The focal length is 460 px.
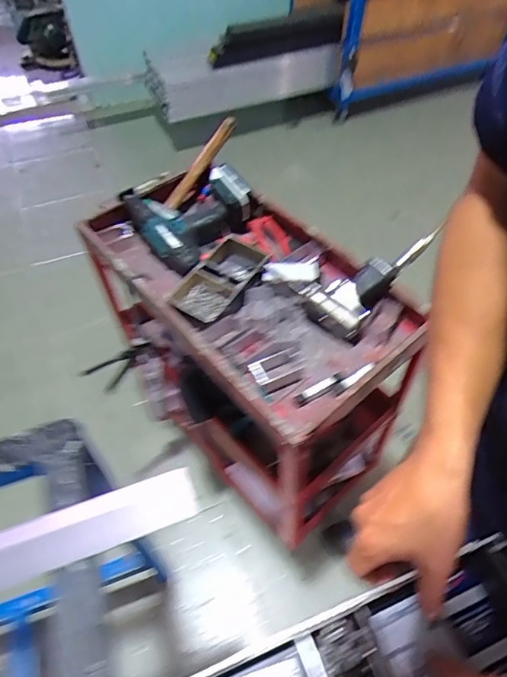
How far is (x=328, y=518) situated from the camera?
49.29 inches

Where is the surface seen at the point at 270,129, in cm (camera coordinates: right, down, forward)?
(8.3, -100.8, 220.1)

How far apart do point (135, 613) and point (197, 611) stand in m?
0.15

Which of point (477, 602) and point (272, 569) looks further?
point (272, 569)

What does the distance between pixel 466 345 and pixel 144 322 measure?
36.87 inches

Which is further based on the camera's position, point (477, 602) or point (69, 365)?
point (69, 365)

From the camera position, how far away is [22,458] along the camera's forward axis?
527mm

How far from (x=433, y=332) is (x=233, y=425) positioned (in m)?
0.65

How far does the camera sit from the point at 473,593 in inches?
15.67

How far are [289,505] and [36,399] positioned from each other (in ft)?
3.75

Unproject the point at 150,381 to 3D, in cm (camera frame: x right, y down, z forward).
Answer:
(-24.1, 10.1, 106.7)

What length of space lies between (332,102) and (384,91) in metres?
0.34

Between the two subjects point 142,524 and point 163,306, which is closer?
point 142,524

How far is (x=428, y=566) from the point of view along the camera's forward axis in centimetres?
35.3

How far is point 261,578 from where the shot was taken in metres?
1.17

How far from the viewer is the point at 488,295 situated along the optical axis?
0.36 meters

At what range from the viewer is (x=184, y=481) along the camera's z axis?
0.51 metres

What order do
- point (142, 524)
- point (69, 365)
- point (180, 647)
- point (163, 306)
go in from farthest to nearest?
point (69, 365), point (180, 647), point (163, 306), point (142, 524)

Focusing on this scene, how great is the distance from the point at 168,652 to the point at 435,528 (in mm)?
986

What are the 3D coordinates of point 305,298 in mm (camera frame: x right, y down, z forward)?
(92, -71, 806)

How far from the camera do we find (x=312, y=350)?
2.649ft

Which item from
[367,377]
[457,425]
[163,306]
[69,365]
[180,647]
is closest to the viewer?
[457,425]

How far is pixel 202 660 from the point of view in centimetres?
106.6
